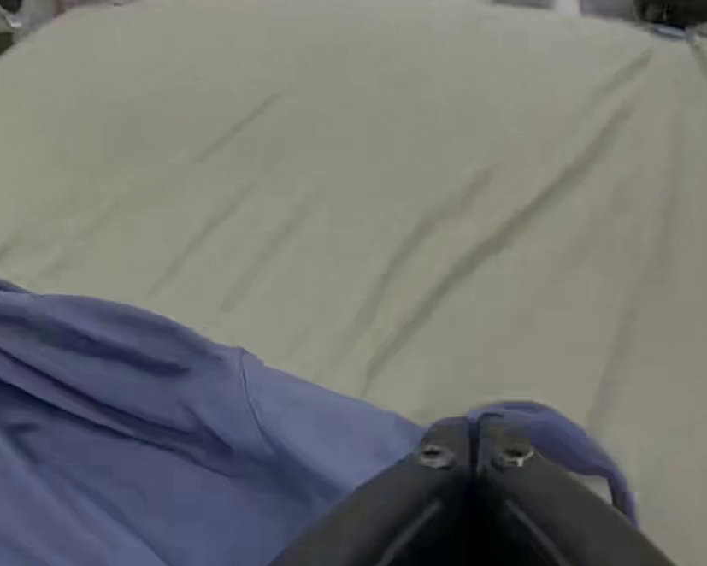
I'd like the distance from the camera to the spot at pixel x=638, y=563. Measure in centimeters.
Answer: about 6.1 centimeters
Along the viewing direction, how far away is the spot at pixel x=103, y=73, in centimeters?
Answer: about 74.2 centimeters
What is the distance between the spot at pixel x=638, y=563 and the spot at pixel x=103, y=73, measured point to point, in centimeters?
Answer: about 92.8 centimeters
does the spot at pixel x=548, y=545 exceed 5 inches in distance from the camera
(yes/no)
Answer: no
